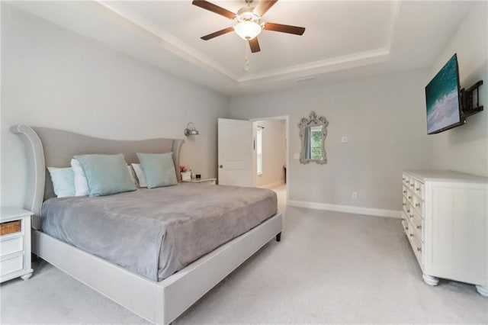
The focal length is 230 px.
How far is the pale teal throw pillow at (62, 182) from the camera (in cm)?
251.4
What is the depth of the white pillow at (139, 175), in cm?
329.5
